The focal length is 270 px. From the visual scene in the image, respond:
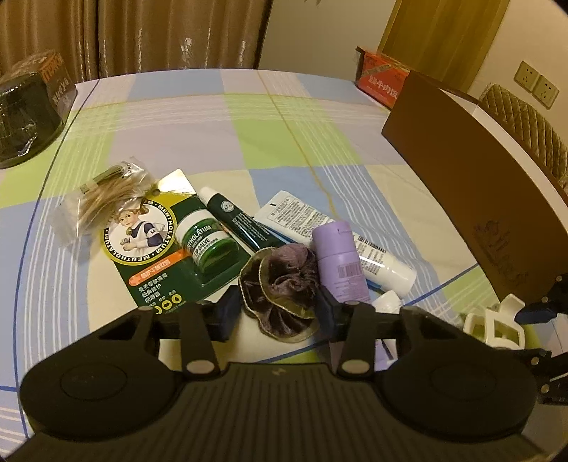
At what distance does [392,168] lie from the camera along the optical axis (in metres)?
0.311

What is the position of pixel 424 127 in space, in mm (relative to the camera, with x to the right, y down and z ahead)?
(189, -129, 291)

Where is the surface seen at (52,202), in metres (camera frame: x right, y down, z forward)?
(-0.202, -0.022, 0.171)

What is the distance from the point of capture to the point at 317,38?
0.699m

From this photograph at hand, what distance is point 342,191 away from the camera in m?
0.259

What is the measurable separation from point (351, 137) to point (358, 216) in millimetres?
148

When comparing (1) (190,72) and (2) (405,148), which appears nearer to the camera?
(2) (405,148)

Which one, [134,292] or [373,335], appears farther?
[134,292]

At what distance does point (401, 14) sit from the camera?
411 mm

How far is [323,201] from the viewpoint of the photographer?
0.794ft

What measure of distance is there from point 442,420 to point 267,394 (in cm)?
4.0

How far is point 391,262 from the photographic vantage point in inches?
7.20

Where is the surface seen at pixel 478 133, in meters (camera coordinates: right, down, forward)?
(0.220, -0.104, 0.217)

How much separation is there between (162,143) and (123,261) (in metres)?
0.138

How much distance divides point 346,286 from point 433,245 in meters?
0.155

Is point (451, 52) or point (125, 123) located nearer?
point (125, 123)

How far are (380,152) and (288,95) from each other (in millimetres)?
165

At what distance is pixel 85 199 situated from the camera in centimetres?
15.5

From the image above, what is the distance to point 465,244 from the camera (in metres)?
0.258

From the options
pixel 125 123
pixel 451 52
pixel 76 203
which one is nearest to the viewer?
pixel 76 203

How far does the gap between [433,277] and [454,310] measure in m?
0.039

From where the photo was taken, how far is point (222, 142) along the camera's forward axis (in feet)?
0.867

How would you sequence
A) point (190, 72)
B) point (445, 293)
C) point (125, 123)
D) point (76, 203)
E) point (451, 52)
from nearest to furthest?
point (76, 203) < point (445, 293) < point (125, 123) < point (190, 72) < point (451, 52)
